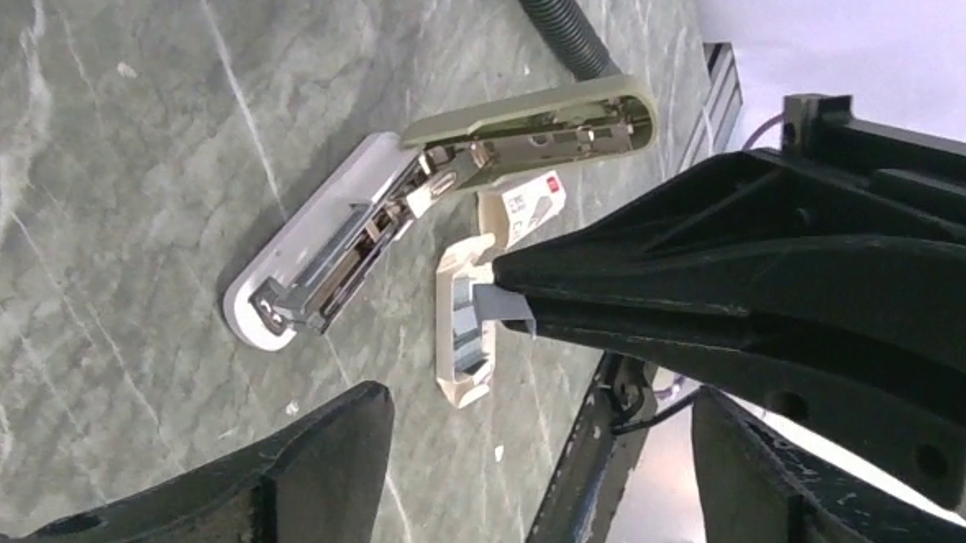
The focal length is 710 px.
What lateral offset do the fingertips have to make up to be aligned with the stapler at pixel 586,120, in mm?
Right by 12 millimeters.

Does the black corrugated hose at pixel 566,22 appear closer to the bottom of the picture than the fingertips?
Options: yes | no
no

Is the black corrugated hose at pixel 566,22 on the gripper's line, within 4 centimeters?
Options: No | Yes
No

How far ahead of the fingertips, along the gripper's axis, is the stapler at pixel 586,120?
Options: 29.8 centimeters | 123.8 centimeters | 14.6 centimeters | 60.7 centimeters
14.6 centimeters

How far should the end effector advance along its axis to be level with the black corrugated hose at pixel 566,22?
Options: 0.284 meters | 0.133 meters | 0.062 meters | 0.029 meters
0.284 meters

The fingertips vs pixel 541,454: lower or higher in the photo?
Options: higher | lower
higher

